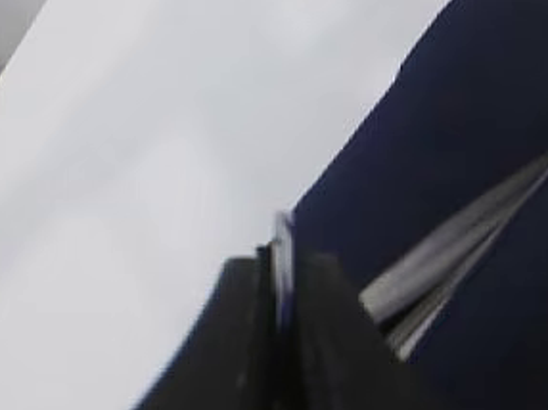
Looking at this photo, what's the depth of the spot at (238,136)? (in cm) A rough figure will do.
The camera is 57 cm from the spot at (238,136).
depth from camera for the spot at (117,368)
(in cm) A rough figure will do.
52 cm, roughly.
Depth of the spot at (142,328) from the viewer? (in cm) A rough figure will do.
Estimated at 53 cm.
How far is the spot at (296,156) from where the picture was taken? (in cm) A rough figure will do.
I'd say 54 cm.
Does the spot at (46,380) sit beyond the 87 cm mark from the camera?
no
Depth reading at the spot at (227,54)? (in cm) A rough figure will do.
Maybe 62 cm.
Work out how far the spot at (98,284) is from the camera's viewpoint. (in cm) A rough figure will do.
I'd say 57 cm.
